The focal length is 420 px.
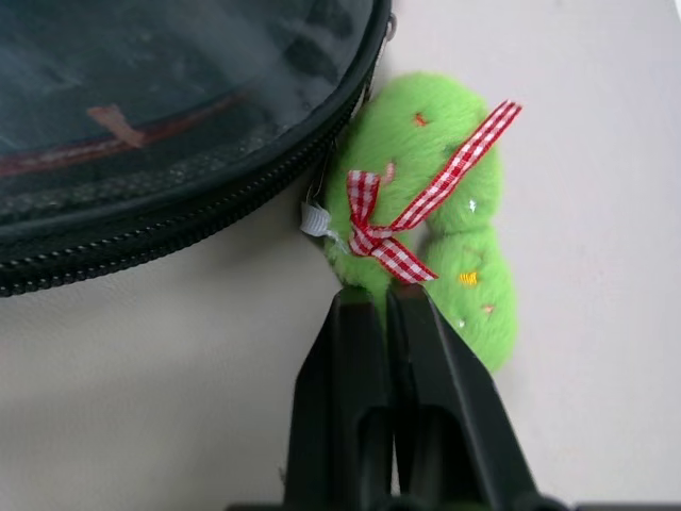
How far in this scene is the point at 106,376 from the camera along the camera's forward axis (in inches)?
3.56

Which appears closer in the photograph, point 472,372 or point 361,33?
point 472,372

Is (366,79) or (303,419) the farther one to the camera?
(366,79)

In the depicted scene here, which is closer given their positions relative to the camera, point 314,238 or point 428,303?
point 428,303

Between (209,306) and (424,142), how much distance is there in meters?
0.064

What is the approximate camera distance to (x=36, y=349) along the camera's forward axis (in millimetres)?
86

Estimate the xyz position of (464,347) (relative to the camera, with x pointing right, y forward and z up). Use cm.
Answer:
(2.3, 7.3, -1.6)

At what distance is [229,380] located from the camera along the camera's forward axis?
0.098m

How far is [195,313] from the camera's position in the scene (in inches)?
3.86

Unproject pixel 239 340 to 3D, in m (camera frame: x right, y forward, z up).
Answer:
(-0.023, 0.101, -0.020)

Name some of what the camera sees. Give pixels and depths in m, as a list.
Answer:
- green pull tag (426, 213): 0.094 m

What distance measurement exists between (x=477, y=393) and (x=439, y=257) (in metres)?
0.049

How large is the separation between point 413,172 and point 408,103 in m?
0.021

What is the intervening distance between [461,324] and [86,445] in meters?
0.090

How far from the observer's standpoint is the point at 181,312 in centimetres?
9.7

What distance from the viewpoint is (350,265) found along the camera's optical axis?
104 millimetres

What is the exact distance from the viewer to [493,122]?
0.107 metres

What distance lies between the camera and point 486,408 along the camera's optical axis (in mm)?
64
